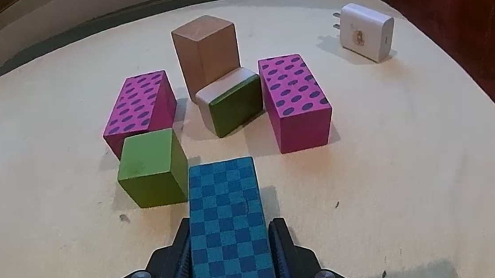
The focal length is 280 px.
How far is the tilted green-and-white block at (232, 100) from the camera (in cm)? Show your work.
Physical span ≈ 3.3 cm
Edge pixels: (219, 79), (246, 123)
Apparent span = √((246 - 219)² + (123 - 79)²) = 52 px
Distance from the camera = focal length · physical span / apparent span = 280 · 3.3 / 52 = 17.8 cm
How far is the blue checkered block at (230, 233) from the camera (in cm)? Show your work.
Physical span ≈ 3.0 cm
Edge pixels: (189, 240), (267, 228)
Apparent span = √((267 - 189)² + (240 - 228)²) = 79 px
Distance from the camera = focal length · physical span / apparent span = 280 · 3.0 / 79 = 10.6 cm
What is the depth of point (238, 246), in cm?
9.8
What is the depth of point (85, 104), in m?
0.23
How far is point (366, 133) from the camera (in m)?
0.16
